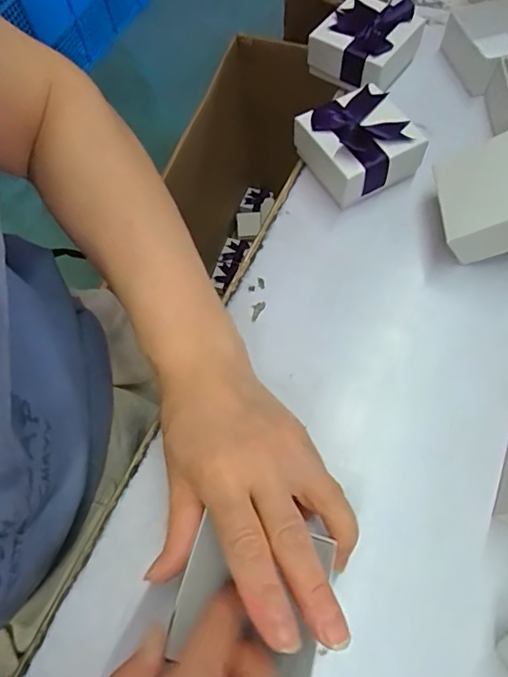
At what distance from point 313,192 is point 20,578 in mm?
319

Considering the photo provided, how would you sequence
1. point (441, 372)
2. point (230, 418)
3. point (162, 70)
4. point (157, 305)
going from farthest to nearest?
1. point (162, 70)
2. point (441, 372)
3. point (157, 305)
4. point (230, 418)

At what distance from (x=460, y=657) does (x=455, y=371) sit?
0.499ft

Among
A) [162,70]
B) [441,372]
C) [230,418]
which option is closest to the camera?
[230,418]

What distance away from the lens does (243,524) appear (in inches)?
7.97

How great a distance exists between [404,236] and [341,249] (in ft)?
0.152

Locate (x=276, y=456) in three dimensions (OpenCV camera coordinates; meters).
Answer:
(0.011, 0.056, 0.228)

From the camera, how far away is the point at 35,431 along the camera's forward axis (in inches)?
10.42

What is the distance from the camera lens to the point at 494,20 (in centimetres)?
40.5

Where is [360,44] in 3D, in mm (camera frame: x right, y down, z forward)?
(86, -237, 374)

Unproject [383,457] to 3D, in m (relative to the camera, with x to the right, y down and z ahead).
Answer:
(0.076, 0.070, 0.278)

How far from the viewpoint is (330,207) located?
0.360 m

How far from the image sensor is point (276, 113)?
3.296ft

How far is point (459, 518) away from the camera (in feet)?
0.860

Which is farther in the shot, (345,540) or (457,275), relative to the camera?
(457,275)

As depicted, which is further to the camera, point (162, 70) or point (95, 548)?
point (162, 70)

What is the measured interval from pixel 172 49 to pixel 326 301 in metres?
2.033

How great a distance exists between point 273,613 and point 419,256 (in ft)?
0.814

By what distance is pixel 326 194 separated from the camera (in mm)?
362

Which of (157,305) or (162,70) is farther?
(162,70)

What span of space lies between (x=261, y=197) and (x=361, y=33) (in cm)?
87.8

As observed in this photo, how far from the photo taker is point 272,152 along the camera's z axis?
110.1 cm

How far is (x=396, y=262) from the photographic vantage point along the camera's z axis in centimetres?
33.2
